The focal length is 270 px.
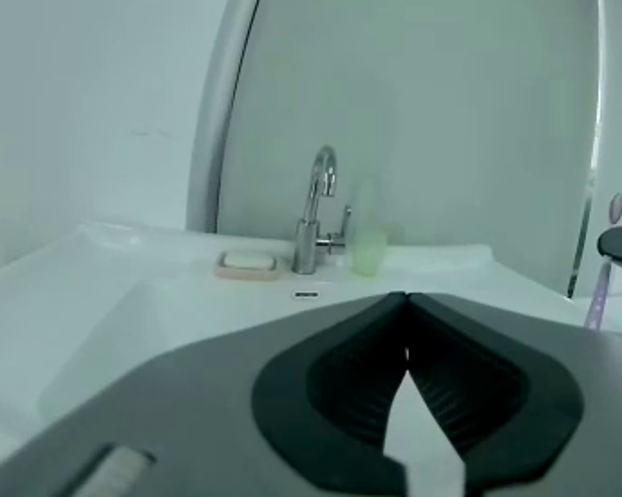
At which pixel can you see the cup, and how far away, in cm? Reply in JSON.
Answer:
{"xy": [364, 244], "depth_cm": 57.9}

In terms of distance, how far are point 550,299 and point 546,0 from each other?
118.6cm

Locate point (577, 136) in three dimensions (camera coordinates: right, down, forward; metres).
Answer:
(1.102, -0.412, 0.713)

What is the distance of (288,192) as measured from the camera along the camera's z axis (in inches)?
29.07

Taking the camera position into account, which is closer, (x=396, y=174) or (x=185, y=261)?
(x=185, y=261)

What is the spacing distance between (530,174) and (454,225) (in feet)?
1.261

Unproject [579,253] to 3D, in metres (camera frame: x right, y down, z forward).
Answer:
(1.226, 0.121, 0.912)

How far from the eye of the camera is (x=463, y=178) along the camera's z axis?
75.0 cm

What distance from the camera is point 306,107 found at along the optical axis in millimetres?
669

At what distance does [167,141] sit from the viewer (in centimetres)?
54.5

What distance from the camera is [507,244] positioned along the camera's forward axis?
0.846 meters

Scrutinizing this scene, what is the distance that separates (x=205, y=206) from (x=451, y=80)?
0.791m

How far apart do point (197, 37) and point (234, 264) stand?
46.5 centimetres

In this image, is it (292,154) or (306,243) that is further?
(292,154)

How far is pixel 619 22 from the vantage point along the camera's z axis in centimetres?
41.9

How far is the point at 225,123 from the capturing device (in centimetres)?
66.8

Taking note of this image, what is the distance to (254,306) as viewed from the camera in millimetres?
511

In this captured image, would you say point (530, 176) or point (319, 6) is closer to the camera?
point (319, 6)
